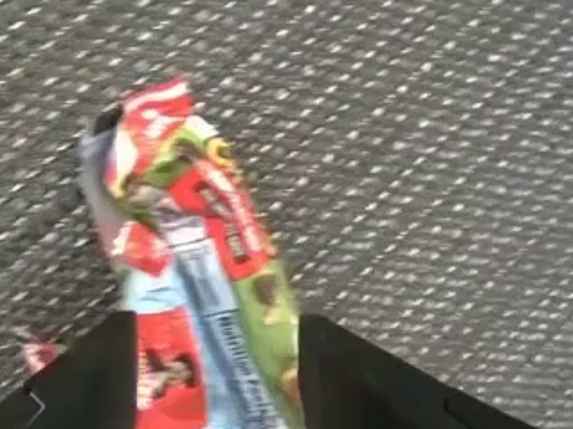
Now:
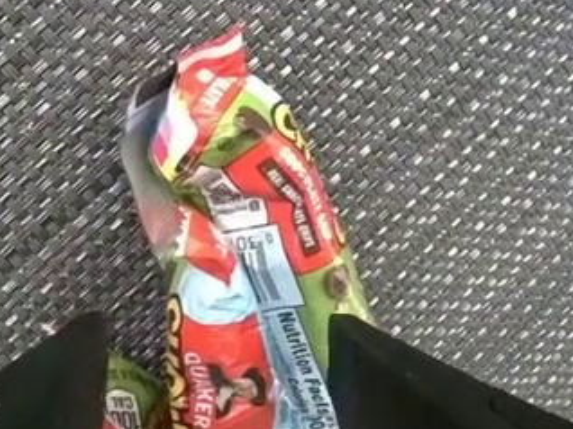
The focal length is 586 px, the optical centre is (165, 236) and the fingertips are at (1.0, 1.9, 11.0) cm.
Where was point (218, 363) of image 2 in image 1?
[152, 348]
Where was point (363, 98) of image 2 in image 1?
[297, 137]
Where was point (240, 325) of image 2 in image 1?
[169, 314]
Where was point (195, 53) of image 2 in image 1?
[142, 96]
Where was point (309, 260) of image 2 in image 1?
[239, 268]
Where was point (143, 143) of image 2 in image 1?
[99, 169]
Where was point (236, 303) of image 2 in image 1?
[165, 295]
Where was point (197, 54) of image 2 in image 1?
[144, 97]
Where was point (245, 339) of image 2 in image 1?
[175, 328]
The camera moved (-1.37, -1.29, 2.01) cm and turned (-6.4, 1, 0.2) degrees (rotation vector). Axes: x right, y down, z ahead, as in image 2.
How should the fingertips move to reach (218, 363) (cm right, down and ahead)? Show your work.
Same point in image 1: (152, 348)
Lens distortion: small
With the camera's turn undone = (152, 348) rotated by (6.4, -1, -0.2) degrees = (142, 281)
Parallax in y = 281 − 363 = -82 px
Pixels from centre = 281 − 236 = 45 px
Depth = (focal length × move down − pixels from centre × move ahead) ÷ parallax = (586 × (-1.29) − 45 × 2.01) ÷ (-82) = (-755.94 − 90.45) ÷ (-82) = -846.39 ÷ (-82) = 10.3 cm
Right of the camera = (x − centre x) × depth ÷ focal length = (218 − 165) × 10.3 ÷ 586 = 0.9 cm
Down from the camera = (y − centre y) × depth ÷ focal length = (363 − 236) × 10.3 ÷ 586 = 2.2 cm
From the fingertips = (right, down, depth) − fingertips = (0.9, 2.2, 10.3) − (1.0, 1.9, 11.0) = (-0.1, 0.3, -0.7) cm
Between the fingers? yes
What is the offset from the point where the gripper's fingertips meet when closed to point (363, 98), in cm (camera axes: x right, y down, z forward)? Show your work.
Same point in image 1: (297, 137)
Lens distortion: small
With the camera's turn undone = (297, 137) rotated by (6.4, -1, -0.2) degrees = (289, 68)
Parallax in x = 289 − 363 = -74 px
Pixels from centre = 289 − 165 = 124 px
Depth = (focal length × move right − pixels from centre × move ahead) ÷ parallax = (586 × (-1.37) − 124 × 2.01) ÷ (-74) = (-802.82 − 249.24) ÷ (-74) = -1052.06 ÷ (-74) = 14.2 cm
Right of the camera = (x − centre x) × depth ÷ focal length = (363 − 165) × 14.2 ÷ 586 = 4.8 cm
Down from the camera = (y − centre y) × depth ÷ focal length = (98 − 236) × 14.2 ÷ 586 = -3.3 cm
From the fingertips = (right, down, depth) − fingertips = (4.8, -3.3, 14.2) − (1.0, 1.9, 11.0) = (3.8, -5.2, 3.2) cm
Between the fingers? no
